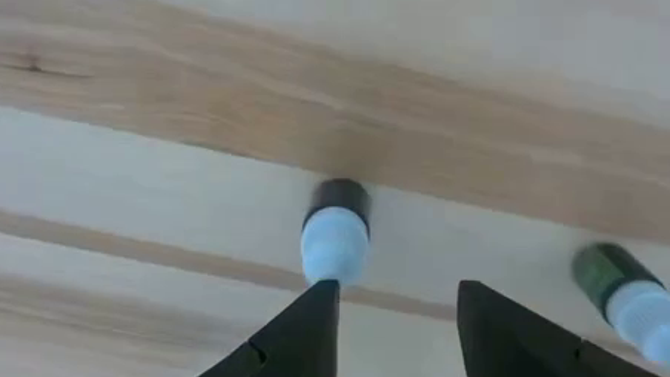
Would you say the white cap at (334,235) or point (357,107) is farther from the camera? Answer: point (357,107)
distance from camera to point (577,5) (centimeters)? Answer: ~13.1 cm
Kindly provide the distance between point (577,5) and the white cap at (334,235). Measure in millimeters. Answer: ~91 mm
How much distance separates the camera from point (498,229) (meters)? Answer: ~0.155 m
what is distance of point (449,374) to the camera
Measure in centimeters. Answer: ~18.1 cm
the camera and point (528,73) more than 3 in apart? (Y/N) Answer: Y
